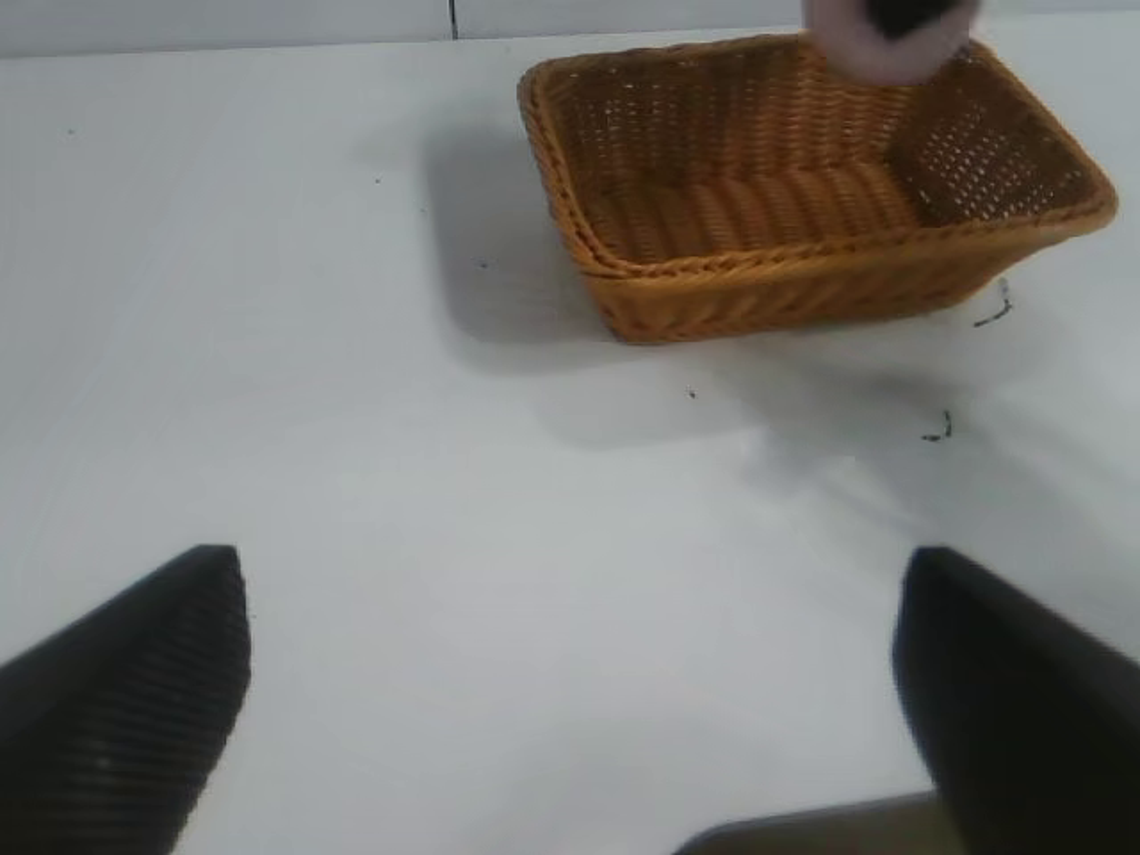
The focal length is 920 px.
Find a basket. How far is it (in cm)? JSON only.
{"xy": [738, 187], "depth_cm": 52.9}
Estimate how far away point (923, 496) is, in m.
0.413
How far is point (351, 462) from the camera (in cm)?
40.7
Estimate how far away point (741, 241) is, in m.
0.498
